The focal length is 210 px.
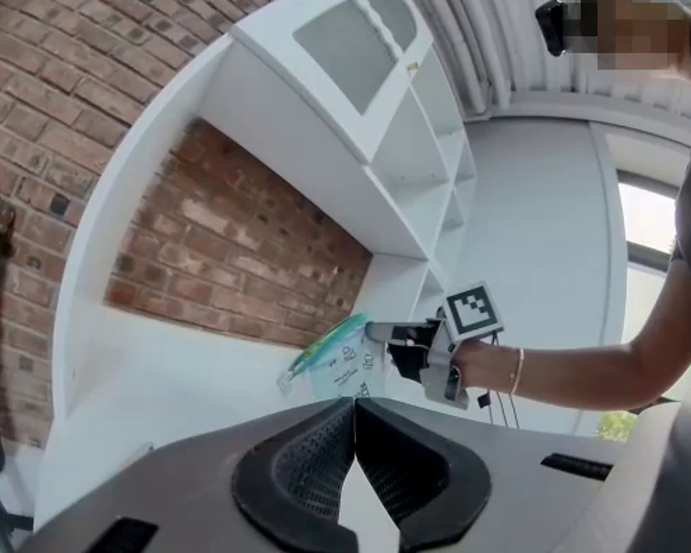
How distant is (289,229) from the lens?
63.9 centimetres

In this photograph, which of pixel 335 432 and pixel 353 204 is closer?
pixel 335 432

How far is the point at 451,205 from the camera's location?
831mm

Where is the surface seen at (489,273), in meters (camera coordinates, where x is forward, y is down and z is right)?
(0.867, -0.026, 0.663)

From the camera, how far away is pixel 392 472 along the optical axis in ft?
0.217

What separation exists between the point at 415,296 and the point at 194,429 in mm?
637

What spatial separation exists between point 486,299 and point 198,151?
2.102 ft

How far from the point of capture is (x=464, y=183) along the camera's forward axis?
0.990 meters

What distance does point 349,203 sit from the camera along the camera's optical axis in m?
0.530

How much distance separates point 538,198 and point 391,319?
1.052m

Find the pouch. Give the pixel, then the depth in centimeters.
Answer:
(339, 359), 30.9 centimeters

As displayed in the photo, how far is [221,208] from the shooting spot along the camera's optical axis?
1.585 ft

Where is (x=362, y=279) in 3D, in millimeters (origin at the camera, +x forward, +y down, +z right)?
(942, 15, 75)

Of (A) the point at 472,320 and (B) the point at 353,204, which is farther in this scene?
(B) the point at 353,204

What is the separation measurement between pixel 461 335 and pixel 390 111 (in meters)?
0.442

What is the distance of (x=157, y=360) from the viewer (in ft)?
1.099

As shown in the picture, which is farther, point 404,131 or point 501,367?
point 404,131

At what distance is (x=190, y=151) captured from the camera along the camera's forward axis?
39.8cm
